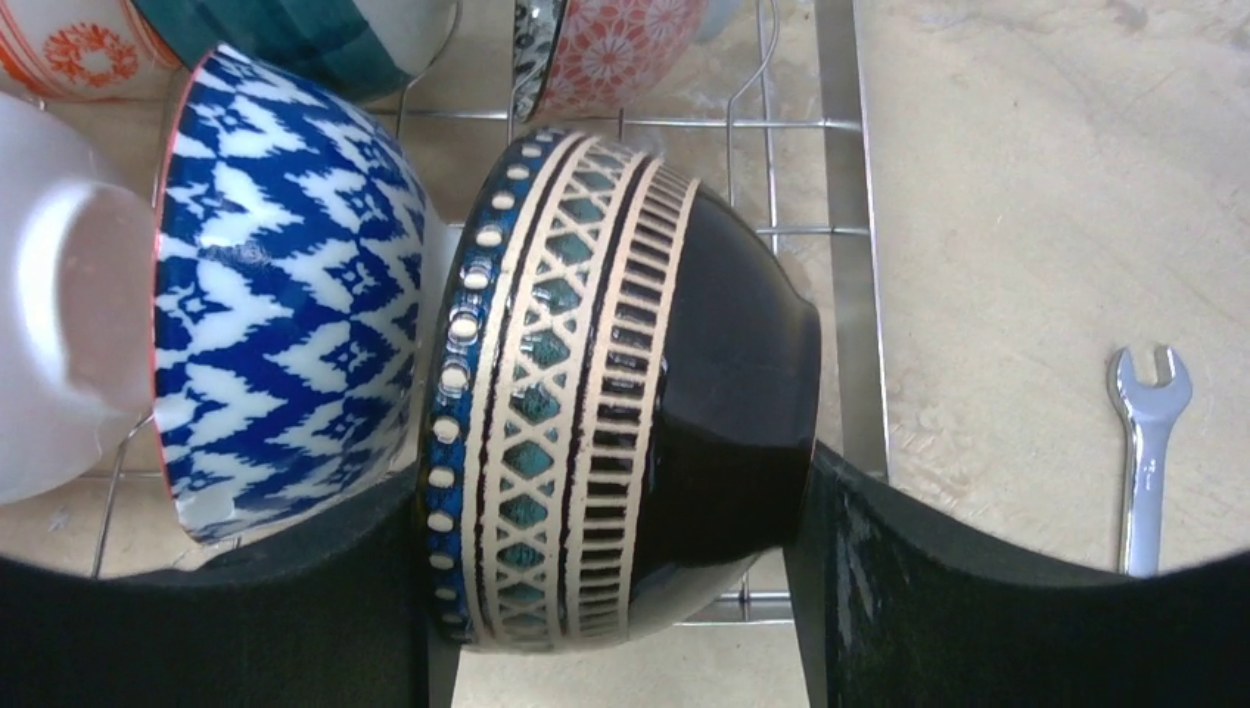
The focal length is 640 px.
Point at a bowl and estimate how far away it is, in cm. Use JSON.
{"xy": [622, 387], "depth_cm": 9.1}
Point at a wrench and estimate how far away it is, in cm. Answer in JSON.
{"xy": [1147, 404], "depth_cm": 26.2}
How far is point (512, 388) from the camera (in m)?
0.089
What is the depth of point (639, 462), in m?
0.093
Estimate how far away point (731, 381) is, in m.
0.102
